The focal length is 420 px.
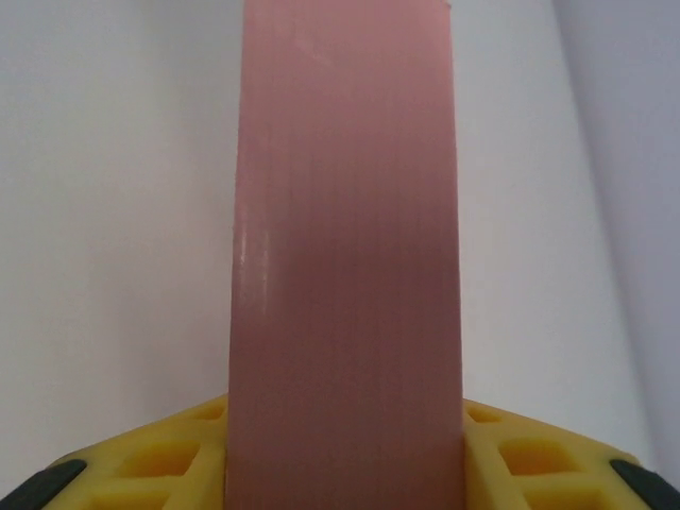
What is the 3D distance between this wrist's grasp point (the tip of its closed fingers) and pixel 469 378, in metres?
0.226

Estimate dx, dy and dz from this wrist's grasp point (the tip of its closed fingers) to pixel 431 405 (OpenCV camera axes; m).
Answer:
(0.014, -0.010, -0.025)

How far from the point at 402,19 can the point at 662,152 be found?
0.484 m

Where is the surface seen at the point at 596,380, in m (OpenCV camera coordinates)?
(0.267, 0.133, 0.431)

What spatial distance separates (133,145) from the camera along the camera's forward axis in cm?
16.3

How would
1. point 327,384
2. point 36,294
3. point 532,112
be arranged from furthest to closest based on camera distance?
point 532,112, point 36,294, point 327,384

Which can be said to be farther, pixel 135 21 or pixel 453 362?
pixel 135 21

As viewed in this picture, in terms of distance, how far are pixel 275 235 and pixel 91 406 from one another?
12.7cm

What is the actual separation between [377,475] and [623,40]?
0.519 metres

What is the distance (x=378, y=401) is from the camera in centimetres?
6.7

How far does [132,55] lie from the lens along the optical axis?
0.165 metres

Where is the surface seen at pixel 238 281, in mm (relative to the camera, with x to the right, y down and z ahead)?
(-17, 4, 68)

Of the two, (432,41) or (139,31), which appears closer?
(432,41)

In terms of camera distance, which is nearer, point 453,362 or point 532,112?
point 453,362

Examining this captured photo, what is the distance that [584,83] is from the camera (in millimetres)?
449

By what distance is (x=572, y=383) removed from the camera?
0.396 m

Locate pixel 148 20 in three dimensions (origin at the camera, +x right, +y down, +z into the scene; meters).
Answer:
(-0.080, -0.096, 0.170)

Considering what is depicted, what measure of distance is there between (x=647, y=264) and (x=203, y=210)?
0.511 metres

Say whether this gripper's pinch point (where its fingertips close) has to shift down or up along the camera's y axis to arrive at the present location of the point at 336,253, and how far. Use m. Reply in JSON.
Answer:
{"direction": "up", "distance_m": 0.036}

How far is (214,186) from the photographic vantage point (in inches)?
7.24

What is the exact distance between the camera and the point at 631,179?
1.500ft

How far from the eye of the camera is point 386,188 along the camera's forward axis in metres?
0.071

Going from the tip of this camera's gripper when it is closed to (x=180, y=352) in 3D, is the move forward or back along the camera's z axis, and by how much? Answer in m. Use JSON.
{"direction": "forward", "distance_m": 0.076}

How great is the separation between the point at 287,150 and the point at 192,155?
124 mm

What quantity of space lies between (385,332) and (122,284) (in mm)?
127

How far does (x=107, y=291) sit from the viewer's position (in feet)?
0.507

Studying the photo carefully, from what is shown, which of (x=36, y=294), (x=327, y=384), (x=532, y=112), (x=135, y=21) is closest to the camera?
(x=327, y=384)
